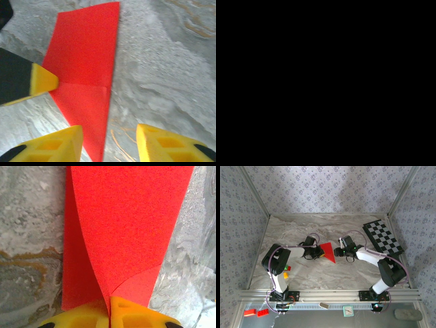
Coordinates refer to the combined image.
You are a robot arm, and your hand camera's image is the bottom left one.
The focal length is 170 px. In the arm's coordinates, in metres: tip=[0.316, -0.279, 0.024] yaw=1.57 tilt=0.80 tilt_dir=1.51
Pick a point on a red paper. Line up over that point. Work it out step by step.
Red paper: pixel (130, 204)
Where the gripper would land: (97, 296)
Offset right in the picture ≈ 0.023 m
Offset up in the picture ≈ 0.051 m
Picture right, in the arm's axes = (cos(yaw), sin(yaw)) = (cos(1.57), sin(1.57)) = (0.001, 1.000)
Picture up, in the arm's axes = (-sin(yaw), cos(yaw)) = (-1.000, 0.001)
Move = offset right × picture right + offset up × picture up = 0.023 × (0.001, 1.000) + 0.051 × (-1.000, 0.001) = (-0.051, 0.023) m
Goal = tip + move = (0.316, -0.279) + (-0.051, 0.023) = (0.265, -0.256) m
Length of the move = √((-0.051)² + 0.023²) = 0.056 m
Lined up to begin with (within 0.02 m)? 0.056 ≥ 0.02, so no
